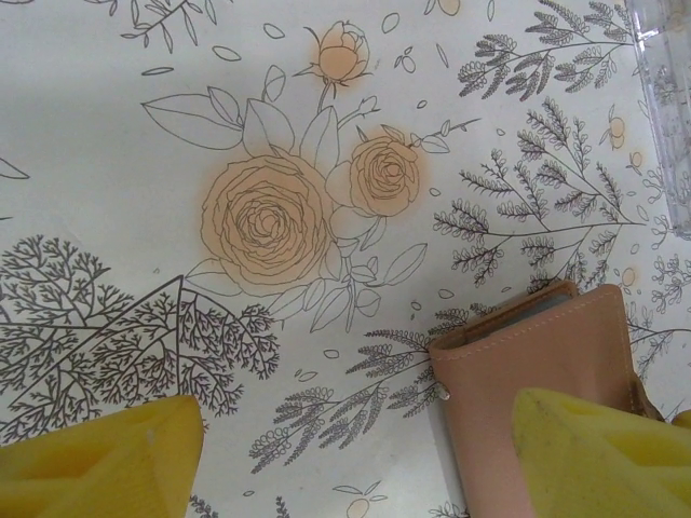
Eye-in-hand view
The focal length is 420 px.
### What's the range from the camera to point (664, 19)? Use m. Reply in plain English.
Along the camera's viewing axis, point (664, 19) is 0.193 metres out.

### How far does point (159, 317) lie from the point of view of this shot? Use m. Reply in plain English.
The z-distance from the camera to point (159, 317) is 0.114 metres.

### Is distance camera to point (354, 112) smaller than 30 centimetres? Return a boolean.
True

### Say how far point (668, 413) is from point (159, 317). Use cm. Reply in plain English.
A straight line from point (668, 413) to point (159, 317) would be 25.7 centimetres long.

